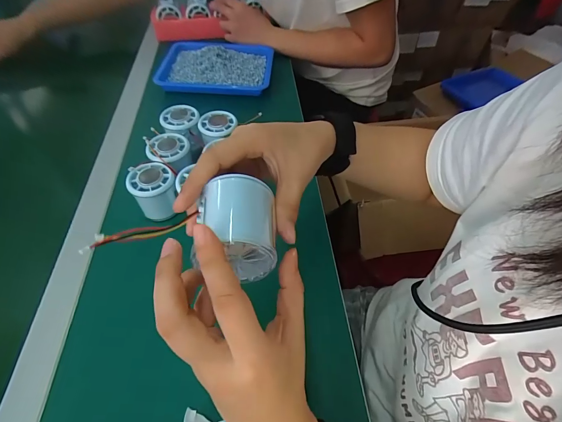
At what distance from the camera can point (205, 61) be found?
25.46 inches

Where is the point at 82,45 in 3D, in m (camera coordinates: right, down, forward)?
(-0.604, -0.501, 0.956)

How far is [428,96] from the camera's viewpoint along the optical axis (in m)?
1.13

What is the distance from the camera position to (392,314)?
0.43 m

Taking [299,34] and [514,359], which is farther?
[299,34]

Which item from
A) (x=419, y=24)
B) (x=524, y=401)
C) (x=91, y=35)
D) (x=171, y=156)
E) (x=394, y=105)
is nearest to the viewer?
(x=524, y=401)

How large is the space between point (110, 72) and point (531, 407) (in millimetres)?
1075

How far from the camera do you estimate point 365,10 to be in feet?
1.77

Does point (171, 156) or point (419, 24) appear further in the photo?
point (419, 24)

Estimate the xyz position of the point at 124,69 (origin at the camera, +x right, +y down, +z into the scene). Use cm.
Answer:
(-44.8, -40.7, 90.4)

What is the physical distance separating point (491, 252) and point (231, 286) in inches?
7.11

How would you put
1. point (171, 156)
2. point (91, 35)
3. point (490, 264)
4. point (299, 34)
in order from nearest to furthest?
point (490, 264)
point (171, 156)
point (299, 34)
point (91, 35)

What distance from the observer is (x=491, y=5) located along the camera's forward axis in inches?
47.82

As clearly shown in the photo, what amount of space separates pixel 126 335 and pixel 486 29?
65.41 inches

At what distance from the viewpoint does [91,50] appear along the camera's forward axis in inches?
38.39

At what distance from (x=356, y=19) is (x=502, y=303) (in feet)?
1.78

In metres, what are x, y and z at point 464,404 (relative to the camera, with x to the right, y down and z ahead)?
(0.138, 0.146, 0.237)

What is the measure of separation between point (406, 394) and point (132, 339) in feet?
0.92

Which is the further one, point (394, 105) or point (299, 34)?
point (394, 105)

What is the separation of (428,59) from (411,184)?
4.257 feet

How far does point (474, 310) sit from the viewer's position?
22.2 centimetres

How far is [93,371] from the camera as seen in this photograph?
0.31 metres

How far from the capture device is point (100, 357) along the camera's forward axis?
31.7 centimetres
